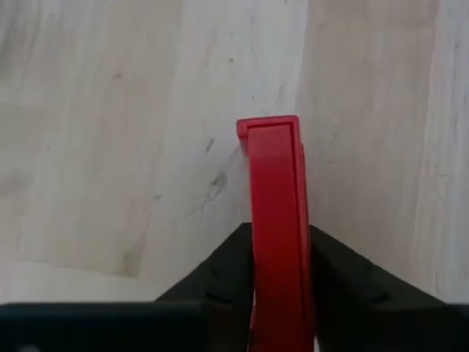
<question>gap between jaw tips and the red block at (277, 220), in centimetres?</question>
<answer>about 3.0 cm</answer>
